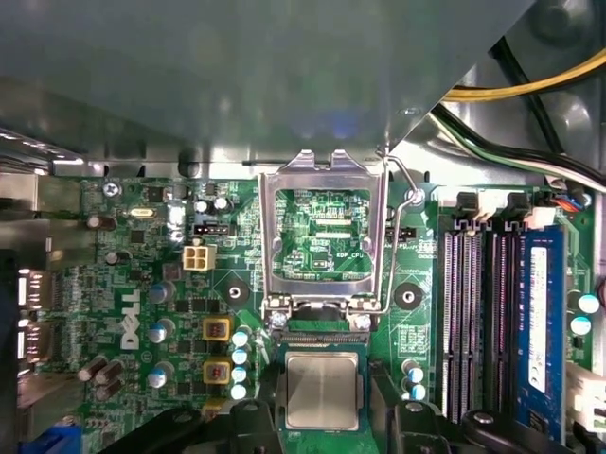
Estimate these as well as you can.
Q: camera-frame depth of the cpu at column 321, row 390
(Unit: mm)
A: around 154 mm
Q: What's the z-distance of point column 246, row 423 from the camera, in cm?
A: around 9.8 cm
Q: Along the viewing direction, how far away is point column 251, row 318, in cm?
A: around 16.3 cm
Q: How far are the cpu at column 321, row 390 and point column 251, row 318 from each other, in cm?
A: around 4.2 cm
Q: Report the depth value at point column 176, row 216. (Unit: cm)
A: around 16.4 cm
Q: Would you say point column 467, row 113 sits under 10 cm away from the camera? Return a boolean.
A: false
